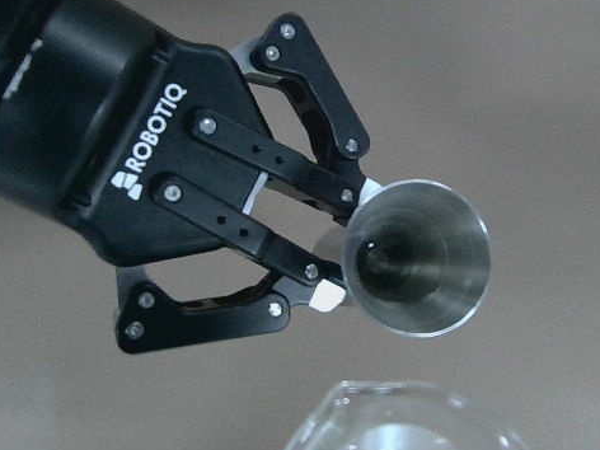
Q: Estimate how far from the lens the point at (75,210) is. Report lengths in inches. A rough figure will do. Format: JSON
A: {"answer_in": 7}
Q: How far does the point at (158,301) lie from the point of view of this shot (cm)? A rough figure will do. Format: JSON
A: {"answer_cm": 19}
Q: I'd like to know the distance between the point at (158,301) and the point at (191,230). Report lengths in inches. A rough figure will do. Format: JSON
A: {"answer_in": 1}
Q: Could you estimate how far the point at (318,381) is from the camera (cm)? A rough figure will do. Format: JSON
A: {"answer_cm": 40}
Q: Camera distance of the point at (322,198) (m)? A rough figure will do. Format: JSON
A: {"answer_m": 0.20}
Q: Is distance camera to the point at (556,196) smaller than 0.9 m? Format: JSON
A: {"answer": true}
